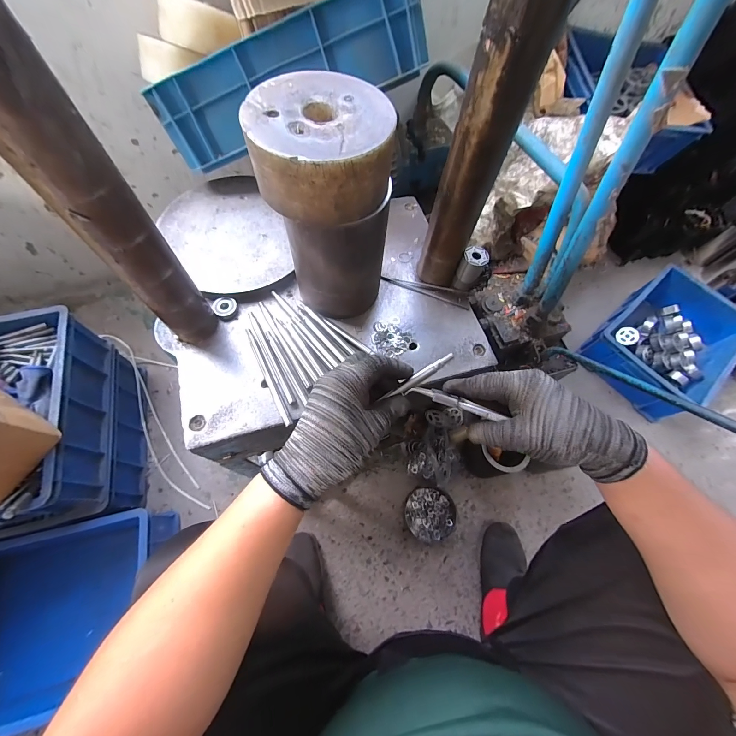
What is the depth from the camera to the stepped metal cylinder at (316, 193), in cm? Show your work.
Edges: (341, 72), (320, 314)
True size parallel to the image plane ≈ 31.6 cm
Size in the image = √((341 - 320)² + (314 - 72)²) = 243 px
Focal length ≈ 320 px
Distance = focal length · true size / size in the image = 320 · 31.6 / 243 = 41.6 cm
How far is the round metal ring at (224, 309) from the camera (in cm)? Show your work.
Edges: (211, 308), (237, 308)
True size parallel to the image plane ≈ 4.1 cm
Size in the image = 237 - 211 = 26 px
Distance = focal length · true size / size in the image = 320 · 4.1 / 26 = 50.5 cm
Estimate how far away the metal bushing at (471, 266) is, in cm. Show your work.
Edges: (481, 247), (463, 292)
True size parallel to the image plane ≈ 7.7 cm
Size in the image = √((481 - 463)² + (292 - 247)²) = 48 px
Distance = focal length · true size / size in the image = 320 · 7.7 / 48 = 51.3 cm
